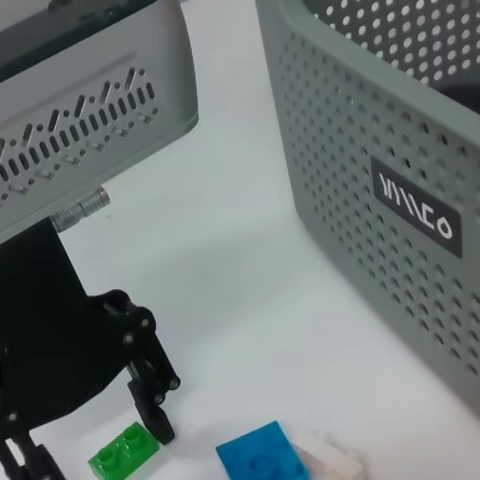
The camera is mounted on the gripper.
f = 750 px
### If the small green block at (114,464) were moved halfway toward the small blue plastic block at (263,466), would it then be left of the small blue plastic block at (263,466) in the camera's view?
Yes.

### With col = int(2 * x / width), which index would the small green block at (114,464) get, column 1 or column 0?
Column 0.

